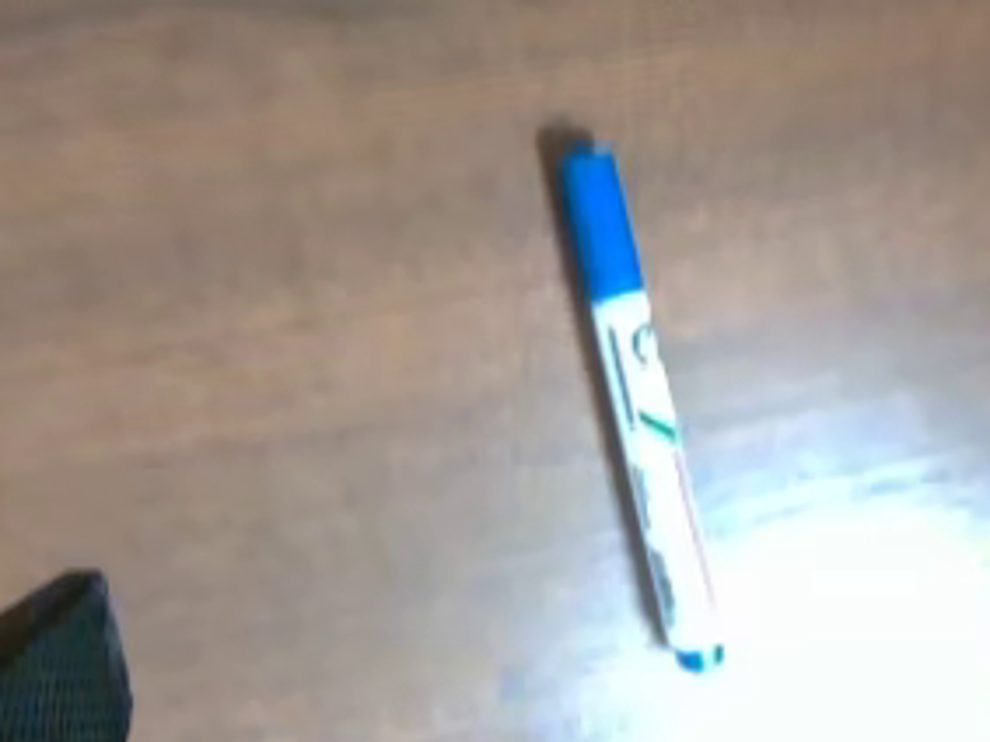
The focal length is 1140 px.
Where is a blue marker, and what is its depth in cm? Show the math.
Location: (638, 400)
Edges: (582, 147), (702, 668)
Size in pixels = √((702 - 582)² + (668 - 147)²) = 535 px
Actual size ≈ 14.1 cm
Distance from the camera = focal length × actual size / size in pixels = 1140 × 14.1 / 535 = 30.0 cm
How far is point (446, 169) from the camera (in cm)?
29.7
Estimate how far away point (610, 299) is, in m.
0.294
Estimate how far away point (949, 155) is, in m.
0.328
